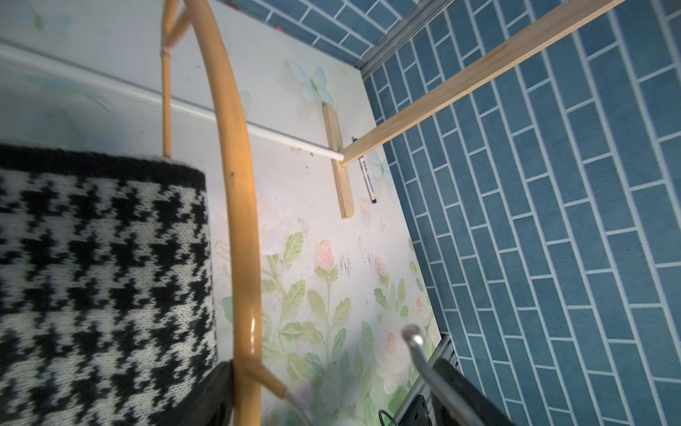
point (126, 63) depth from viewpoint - 0.262m
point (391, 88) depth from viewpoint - 0.638m
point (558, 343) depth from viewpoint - 0.504m
